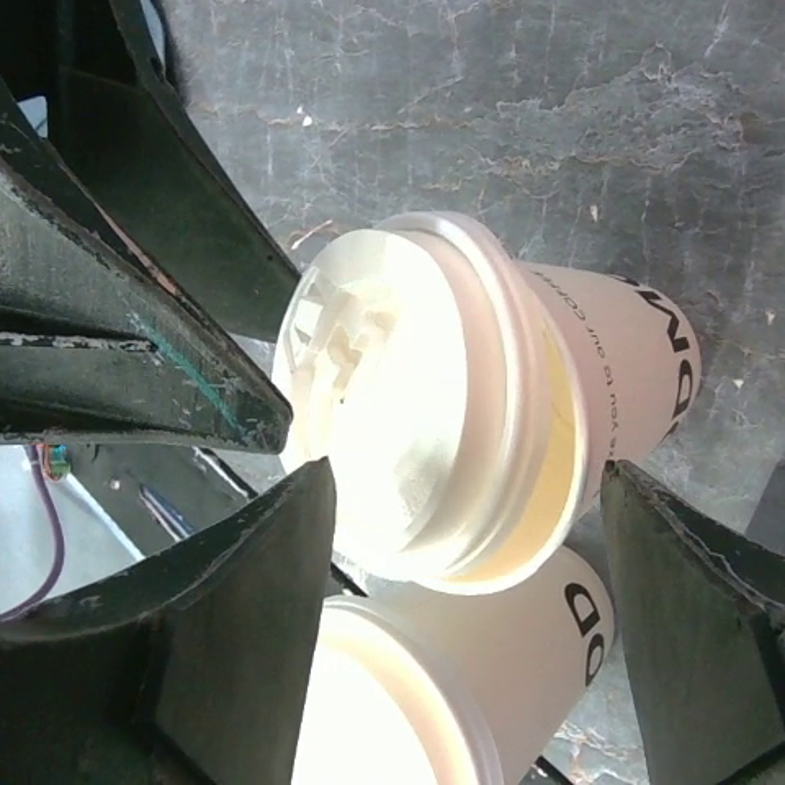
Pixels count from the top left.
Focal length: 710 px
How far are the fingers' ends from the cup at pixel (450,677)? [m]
Around 0.076 m, I'd say.
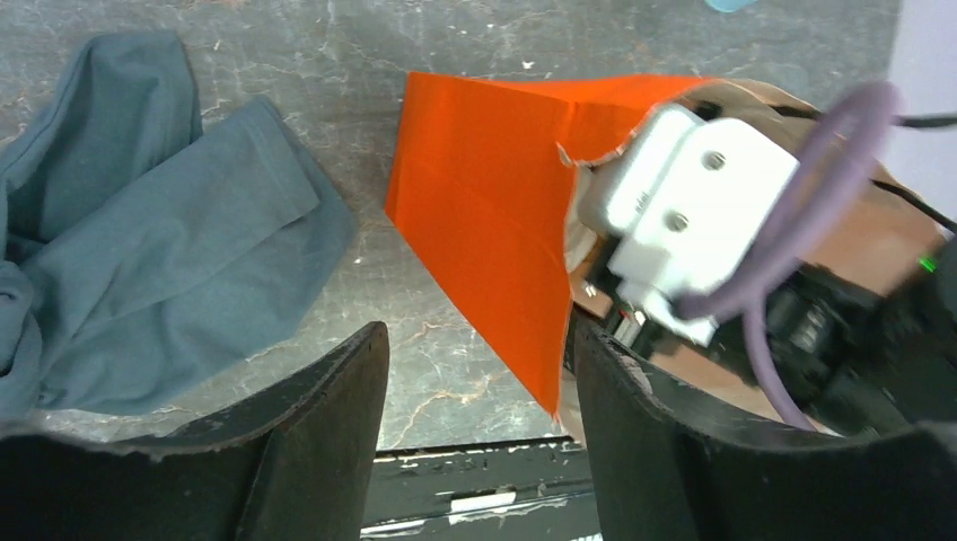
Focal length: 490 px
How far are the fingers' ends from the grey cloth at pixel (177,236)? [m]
Around 0.236 m, I'd say.
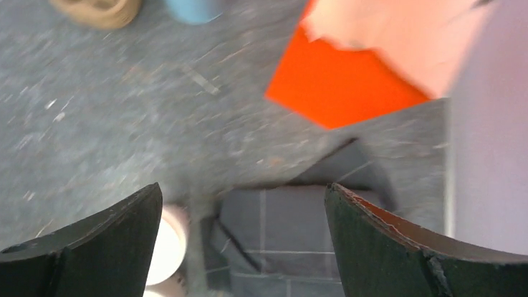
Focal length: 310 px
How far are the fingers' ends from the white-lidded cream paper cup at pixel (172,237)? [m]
Around 0.224 m, I'd say.
